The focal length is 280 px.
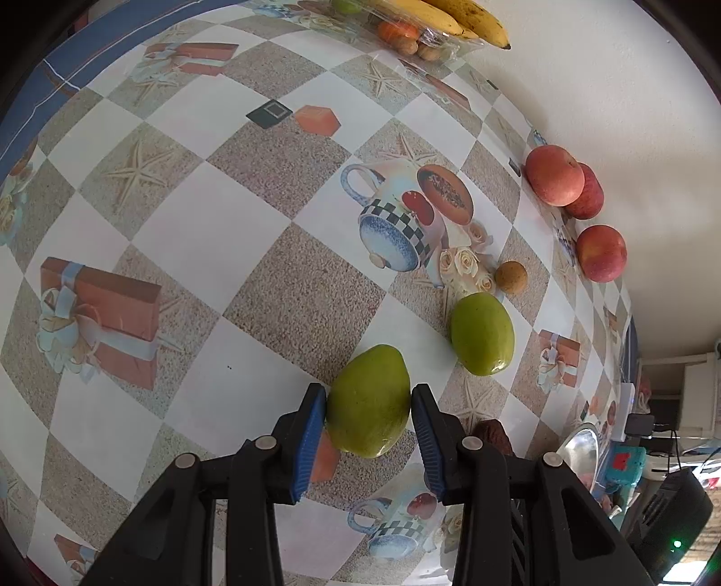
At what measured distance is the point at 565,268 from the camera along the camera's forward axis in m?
0.24

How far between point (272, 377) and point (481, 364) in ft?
0.36

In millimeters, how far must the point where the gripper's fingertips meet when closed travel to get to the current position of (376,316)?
40

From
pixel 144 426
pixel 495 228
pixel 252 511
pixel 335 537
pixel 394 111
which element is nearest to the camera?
pixel 252 511

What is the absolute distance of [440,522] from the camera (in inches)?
6.11

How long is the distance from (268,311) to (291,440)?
0.219 ft

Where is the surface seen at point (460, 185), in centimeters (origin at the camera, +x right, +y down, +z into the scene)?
(7.1, -9.9, 18.3)

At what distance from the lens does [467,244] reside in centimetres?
18.1

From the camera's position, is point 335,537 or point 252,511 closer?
point 252,511

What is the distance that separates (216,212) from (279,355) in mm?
79

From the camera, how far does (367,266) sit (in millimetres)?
150

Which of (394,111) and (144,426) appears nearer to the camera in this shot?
(144,426)

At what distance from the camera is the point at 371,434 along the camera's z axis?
4.39 inches

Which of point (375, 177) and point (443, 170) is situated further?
point (443, 170)

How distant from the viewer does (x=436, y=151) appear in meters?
0.18

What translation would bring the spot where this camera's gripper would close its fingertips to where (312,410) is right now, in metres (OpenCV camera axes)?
(-0.019, -0.001, -0.035)

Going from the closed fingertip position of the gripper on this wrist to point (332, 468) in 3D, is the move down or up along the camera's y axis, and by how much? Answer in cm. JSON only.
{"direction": "down", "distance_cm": 4.5}

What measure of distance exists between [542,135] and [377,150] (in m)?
0.33

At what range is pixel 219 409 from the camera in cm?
11.1

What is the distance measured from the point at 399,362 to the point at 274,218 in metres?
0.10

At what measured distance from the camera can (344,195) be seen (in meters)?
0.15

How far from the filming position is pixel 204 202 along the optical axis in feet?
0.38

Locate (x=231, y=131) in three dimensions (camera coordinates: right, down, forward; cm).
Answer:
(-7.7, -10.8, 12.0)

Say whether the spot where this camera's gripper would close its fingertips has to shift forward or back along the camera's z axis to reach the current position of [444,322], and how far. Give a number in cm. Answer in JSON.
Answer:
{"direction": "forward", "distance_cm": 3.8}

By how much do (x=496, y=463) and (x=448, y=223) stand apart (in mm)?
153

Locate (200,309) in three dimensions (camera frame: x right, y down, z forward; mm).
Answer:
(-76, -3, 112)

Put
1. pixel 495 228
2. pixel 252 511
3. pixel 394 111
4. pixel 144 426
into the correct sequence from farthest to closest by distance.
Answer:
pixel 495 228
pixel 394 111
pixel 144 426
pixel 252 511
